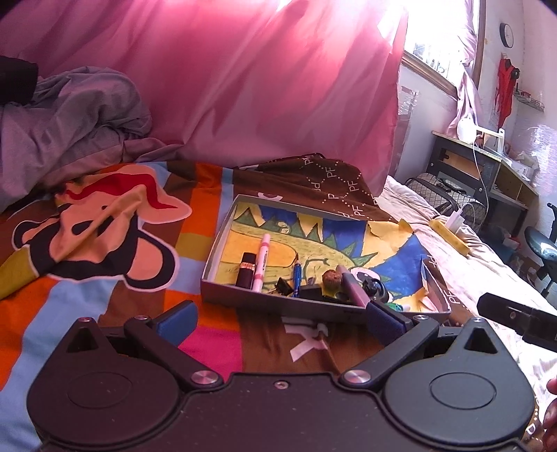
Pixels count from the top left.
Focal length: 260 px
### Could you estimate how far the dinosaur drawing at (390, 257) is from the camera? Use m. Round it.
The dinosaur drawing at (390, 257) sits about 0.47 meters away.

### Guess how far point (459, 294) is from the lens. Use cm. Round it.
The camera is 45 centimeters from point (459, 294).

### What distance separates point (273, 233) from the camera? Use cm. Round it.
Its depth is about 48 centimeters.

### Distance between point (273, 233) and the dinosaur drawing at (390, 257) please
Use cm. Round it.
That's roughly 23 centimeters.

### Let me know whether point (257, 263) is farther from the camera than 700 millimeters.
nope

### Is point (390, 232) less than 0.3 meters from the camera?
nope

